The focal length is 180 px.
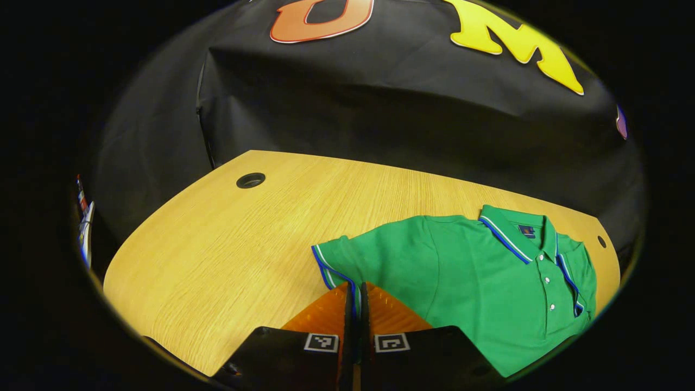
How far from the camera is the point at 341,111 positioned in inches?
12.35

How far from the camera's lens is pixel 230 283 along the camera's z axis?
11.5cm

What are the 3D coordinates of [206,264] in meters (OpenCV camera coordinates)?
(-0.145, 0.078, 0.124)

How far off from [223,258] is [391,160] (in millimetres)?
352

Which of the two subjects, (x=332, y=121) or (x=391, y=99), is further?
(x=332, y=121)

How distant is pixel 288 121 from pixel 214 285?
386 mm

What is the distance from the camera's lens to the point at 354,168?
0.289 meters

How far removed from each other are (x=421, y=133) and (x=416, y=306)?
32.1 centimetres

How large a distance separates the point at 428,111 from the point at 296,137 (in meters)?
0.297

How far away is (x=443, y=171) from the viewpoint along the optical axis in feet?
1.088

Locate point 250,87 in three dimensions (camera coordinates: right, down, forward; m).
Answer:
(-0.241, -0.317, 0.304)

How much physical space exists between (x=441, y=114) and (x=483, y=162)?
0.485 ft

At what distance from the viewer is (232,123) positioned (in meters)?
0.379

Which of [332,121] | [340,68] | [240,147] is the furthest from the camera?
[240,147]

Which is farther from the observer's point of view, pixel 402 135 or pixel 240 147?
pixel 240 147

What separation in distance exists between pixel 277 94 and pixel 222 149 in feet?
0.950

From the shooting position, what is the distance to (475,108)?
219mm

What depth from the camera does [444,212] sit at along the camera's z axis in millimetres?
204

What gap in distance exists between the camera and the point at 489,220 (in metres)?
0.176

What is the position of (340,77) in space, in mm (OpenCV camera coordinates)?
(-11, -268, 264)

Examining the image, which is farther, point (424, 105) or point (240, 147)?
point (240, 147)

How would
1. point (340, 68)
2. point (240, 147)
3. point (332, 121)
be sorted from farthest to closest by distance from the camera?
point (240, 147) > point (332, 121) > point (340, 68)

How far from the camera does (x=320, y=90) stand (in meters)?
0.292
